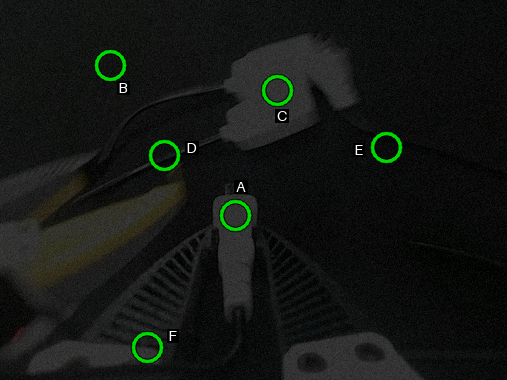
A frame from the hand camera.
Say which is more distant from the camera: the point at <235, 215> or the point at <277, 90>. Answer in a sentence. Looking at the point at <235, 215> and the point at <277, 90>, the one further back is the point at <277, 90>.
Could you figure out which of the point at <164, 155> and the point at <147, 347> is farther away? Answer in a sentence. Comparing how far the point at <164, 155> and the point at <147, 347> are from the camera, the farther is the point at <164, 155>.
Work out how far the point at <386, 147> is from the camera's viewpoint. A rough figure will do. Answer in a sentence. The distance from the camera to the point at <386, 147> is 22 cm.
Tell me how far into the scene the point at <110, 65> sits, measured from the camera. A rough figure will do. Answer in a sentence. In this image, the depth of the point at <110, 65> is roughly 32 cm.
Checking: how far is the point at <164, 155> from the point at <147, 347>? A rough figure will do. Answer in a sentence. distance from the point at <164, 155> to the point at <147, 347> is roughly 20 cm
